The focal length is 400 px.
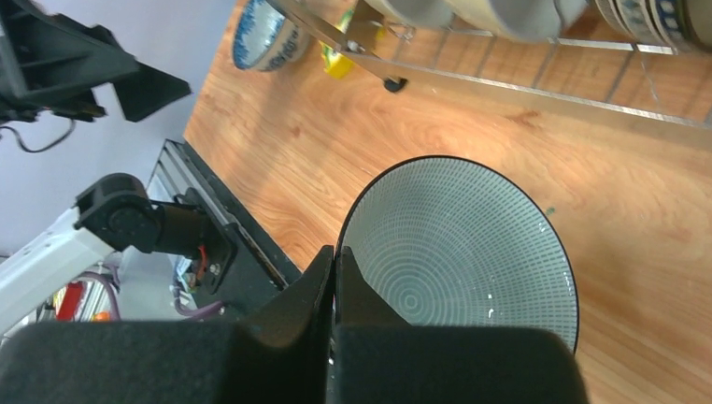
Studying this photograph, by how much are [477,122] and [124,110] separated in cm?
34.3

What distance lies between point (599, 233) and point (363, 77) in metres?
0.254

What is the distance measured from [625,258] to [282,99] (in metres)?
0.400

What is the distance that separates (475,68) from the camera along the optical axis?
0.301 meters

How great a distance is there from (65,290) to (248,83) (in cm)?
79.0

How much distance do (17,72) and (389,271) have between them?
1.051ft

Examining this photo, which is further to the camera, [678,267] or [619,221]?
[619,221]

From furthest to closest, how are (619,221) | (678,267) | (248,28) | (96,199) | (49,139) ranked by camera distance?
(49,139) → (248,28) → (96,199) → (619,221) → (678,267)

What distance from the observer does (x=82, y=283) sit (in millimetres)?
994

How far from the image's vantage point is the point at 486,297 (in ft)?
0.548

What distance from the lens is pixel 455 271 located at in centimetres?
17.0

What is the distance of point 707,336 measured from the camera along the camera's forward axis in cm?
17.9

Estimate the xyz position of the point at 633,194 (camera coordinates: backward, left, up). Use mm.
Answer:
(-210, -146, 4)

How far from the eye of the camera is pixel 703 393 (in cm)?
17.5

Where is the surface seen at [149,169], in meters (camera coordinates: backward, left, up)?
(-0.778, 0.402, 0.063)

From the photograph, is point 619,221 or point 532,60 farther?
point 532,60

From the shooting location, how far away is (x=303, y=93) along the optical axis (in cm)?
46.2

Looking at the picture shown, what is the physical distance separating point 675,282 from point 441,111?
0.185m

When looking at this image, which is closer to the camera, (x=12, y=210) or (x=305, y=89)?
(x=305, y=89)

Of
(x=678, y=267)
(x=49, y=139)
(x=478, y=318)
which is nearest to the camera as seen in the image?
(x=478, y=318)

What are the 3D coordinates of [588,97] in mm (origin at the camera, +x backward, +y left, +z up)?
(-237, -138, 62)

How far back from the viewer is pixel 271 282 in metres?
0.424

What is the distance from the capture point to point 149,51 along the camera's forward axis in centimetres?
68.3
